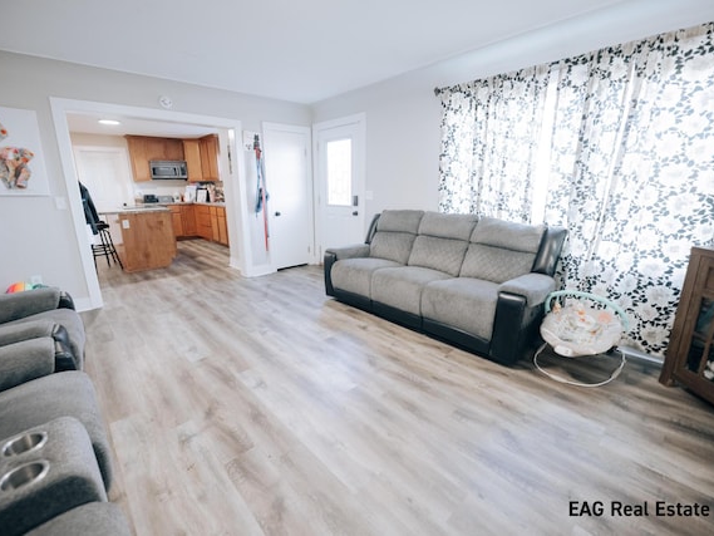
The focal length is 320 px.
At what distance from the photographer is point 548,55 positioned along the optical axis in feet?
8.92

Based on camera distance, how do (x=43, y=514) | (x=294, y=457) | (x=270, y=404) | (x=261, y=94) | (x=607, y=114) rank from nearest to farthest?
(x=43, y=514) → (x=294, y=457) → (x=270, y=404) → (x=607, y=114) → (x=261, y=94)

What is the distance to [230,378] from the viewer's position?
223 cm

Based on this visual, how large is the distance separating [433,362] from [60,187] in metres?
4.00

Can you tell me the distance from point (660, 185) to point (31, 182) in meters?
5.34

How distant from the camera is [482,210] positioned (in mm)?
3243

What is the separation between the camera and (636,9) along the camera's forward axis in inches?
89.6

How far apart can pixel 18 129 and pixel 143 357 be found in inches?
99.4

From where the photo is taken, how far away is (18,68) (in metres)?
2.85

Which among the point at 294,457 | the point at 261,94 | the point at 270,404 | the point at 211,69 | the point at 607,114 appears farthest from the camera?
the point at 261,94

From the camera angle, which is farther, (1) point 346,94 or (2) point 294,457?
(1) point 346,94

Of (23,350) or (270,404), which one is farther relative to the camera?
(270,404)

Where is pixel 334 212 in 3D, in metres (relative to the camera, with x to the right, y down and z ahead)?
(-0.37, -0.86, 4.99)

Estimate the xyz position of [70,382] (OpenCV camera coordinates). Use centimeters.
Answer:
(-127, 51, 137)

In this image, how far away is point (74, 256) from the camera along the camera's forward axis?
3329 millimetres

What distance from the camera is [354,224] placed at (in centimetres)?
468

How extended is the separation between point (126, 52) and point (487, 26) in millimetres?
3242

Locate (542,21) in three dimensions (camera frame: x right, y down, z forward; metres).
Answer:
(1.46, -1.94, 2.56)

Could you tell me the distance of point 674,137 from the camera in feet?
7.27

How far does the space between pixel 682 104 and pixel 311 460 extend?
10.4 ft

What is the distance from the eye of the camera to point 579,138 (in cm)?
255

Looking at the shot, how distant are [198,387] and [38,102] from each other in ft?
10.6

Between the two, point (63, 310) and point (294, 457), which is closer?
point (294, 457)
